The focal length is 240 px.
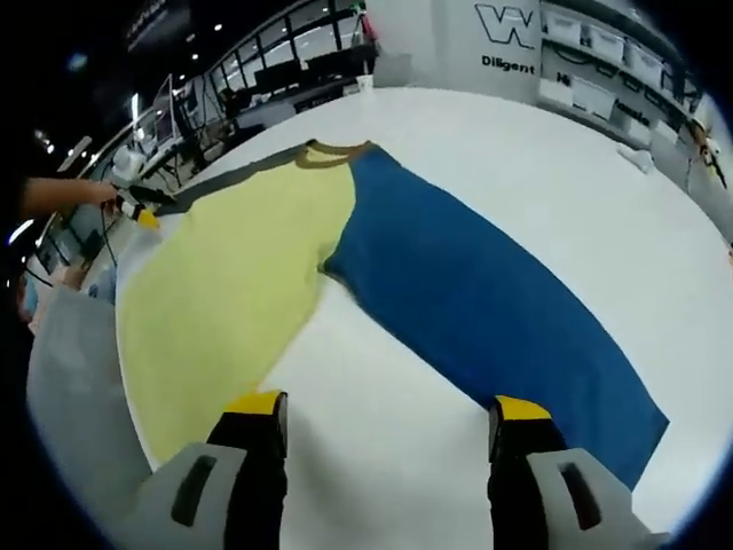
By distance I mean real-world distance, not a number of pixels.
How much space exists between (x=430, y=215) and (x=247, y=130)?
9.366 ft

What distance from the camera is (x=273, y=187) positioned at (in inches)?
11.33

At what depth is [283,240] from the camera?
0.21 metres

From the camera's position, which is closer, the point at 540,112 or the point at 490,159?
the point at 490,159

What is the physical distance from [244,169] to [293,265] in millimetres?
340

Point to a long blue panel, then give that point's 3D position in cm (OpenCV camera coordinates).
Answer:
(482,299), at (6.8, 0.8, 15.2)

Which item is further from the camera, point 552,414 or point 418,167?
point 418,167

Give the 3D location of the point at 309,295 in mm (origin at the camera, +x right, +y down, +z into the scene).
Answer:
(-52, 6, 172)

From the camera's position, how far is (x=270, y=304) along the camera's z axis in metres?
0.17

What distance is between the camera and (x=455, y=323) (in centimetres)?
14.6

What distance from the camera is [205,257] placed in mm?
226

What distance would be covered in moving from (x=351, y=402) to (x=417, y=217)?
0.16 m

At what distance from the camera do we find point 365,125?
419mm

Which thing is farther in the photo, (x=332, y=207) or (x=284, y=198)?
(x=284, y=198)

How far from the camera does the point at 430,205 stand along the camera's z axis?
0.707 feet

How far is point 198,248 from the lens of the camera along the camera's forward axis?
0.793ft

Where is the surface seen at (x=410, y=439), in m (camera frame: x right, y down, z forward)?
(0.016, 0.081, 0.110)

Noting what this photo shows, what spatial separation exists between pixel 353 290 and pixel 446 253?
75 millimetres
